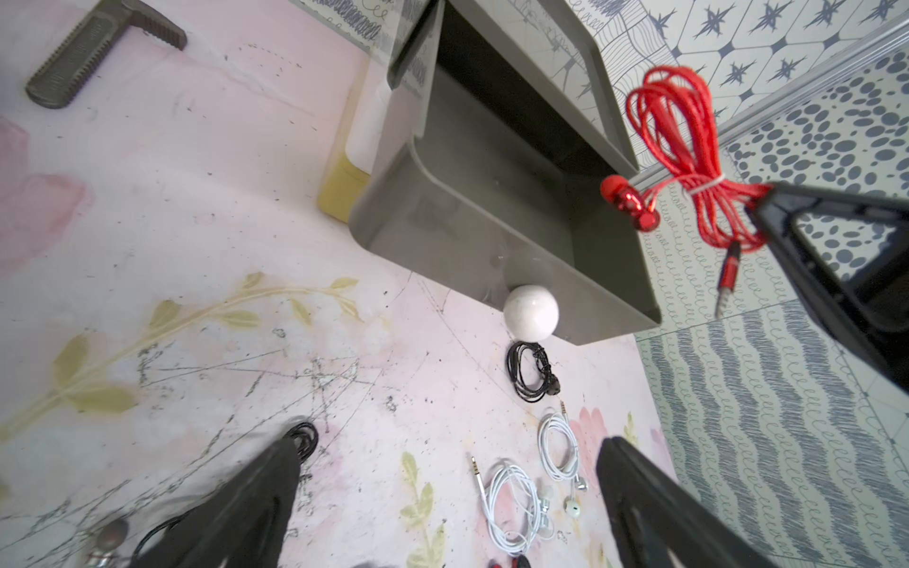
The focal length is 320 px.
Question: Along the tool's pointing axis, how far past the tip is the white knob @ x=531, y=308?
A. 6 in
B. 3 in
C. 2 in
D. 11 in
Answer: B

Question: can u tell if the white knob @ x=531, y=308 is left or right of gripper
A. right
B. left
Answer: A

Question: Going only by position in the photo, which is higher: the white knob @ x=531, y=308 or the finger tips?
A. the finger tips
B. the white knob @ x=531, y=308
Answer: B

